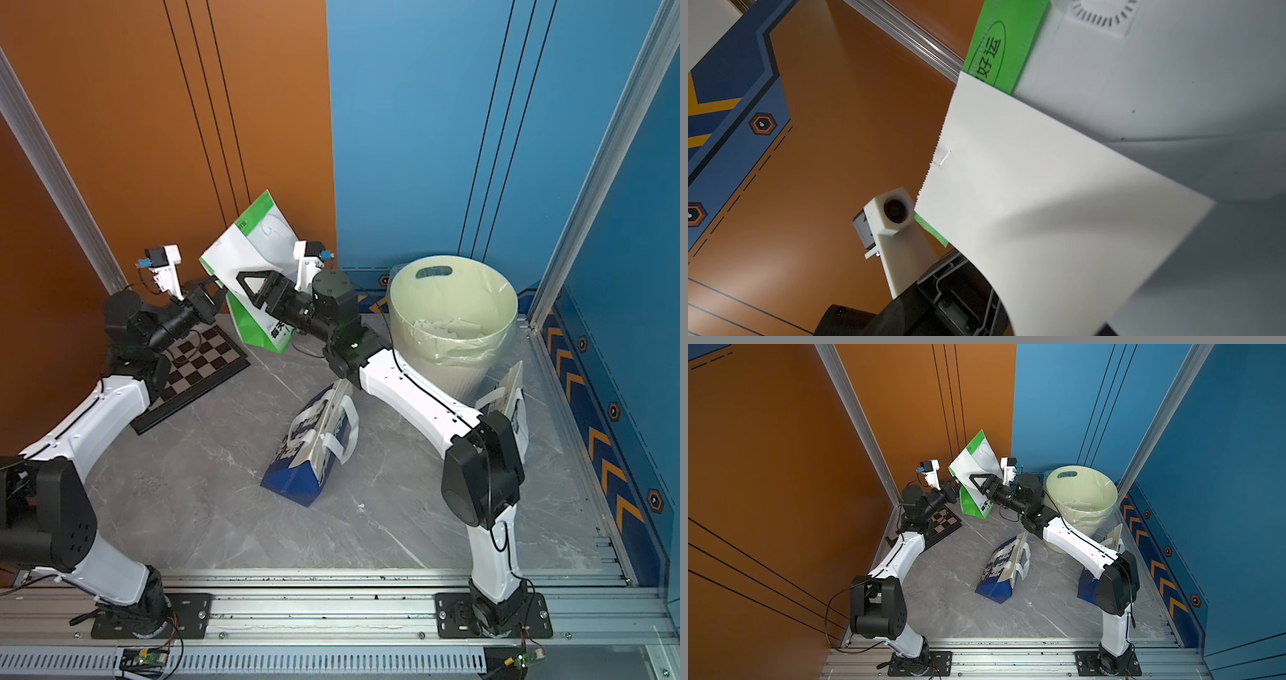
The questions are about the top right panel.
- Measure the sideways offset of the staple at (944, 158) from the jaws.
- 0.026 meters left
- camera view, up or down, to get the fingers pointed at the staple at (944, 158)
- up
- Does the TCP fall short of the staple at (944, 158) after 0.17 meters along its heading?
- no
